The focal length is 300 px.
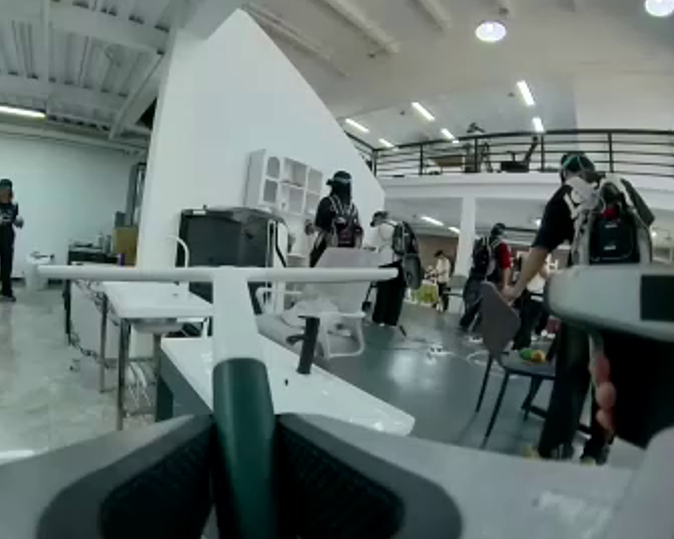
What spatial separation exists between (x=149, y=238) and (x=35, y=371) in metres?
1.347

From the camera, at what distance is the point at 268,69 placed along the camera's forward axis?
10.355 ft

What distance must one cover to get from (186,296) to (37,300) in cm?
317.9

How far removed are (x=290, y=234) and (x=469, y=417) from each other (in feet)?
8.699

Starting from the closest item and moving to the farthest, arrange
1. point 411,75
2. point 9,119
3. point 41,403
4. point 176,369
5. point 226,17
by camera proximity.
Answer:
point 176,369 → point 41,403 → point 226,17 → point 9,119 → point 411,75

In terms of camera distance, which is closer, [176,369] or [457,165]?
[176,369]

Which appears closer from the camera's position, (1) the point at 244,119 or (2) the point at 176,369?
(2) the point at 176,369

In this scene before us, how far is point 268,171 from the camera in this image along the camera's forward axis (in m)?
3.178

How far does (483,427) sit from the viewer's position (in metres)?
1.750

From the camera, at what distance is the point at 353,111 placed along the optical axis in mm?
7184

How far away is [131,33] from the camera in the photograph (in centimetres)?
163.3

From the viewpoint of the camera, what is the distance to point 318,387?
0.838 m

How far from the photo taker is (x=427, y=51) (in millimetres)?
6065

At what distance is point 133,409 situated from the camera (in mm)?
1388

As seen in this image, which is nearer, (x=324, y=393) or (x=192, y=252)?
(x=324, y=393)

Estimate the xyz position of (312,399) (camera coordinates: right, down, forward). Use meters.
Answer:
(-0.050, 0.336, 0.765)

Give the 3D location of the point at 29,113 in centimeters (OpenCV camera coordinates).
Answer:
(-356.5, -198.7, 215.0)

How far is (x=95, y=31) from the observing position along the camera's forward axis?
1424mm

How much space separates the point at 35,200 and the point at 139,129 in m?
1.961

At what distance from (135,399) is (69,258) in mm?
1608

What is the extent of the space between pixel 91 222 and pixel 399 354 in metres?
4.623

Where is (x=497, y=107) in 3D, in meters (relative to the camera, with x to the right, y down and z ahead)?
(4.173, -3.832, 7.073)

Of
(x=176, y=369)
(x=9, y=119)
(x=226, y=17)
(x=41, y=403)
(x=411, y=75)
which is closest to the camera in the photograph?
(x=176, y=369)
